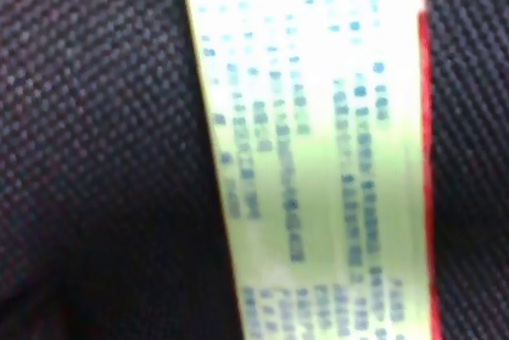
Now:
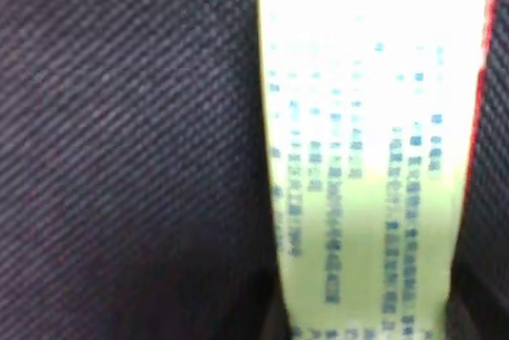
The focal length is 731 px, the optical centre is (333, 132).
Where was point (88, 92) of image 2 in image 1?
[1, 51]
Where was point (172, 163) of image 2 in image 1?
[102, 147]
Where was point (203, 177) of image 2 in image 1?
[140, 166]
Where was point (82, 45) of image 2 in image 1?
out of view
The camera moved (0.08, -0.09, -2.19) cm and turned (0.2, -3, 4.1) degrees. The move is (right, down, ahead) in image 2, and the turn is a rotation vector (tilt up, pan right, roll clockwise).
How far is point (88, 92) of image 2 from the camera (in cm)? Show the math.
In image 1: (1, 51)
Lens distortion: small
With the camera's turn undone = (1, 51) rotated by (-0.2, 3, -4.1) degrees = (42, 77)
Parallax in x = 42 - 88 = -46 px
Pixels from centre = 42 - 333 = -291 px
Depth = (focal length * move right - pixels from centre * move ahead) / parallax = (731 * 0.08 - (-291) * (-2.19)) / (-46) = (58.48 - 637.29) / (-46) = -578.81 / (-46) = 12.6 cm
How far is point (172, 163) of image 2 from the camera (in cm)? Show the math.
In image 1: (102, 147)
Lens distortion: small
With the camera's turn undone = (102, 147) rotated by (-0.2, 3, -4.1) degrees = (145, 164)
Parallax in x = 145 - 172 = -27 px
Pixels from centre = 145 - 333 = -188 px
Depth = (focal length * move right - pixels from centre * move ahead) / parallax = (731 * 0.08 - (-188) * (-2.19)) / (-27) = (58.48 - 411.72) / (-27) = -353.24 / (-27) = 13.1 cm
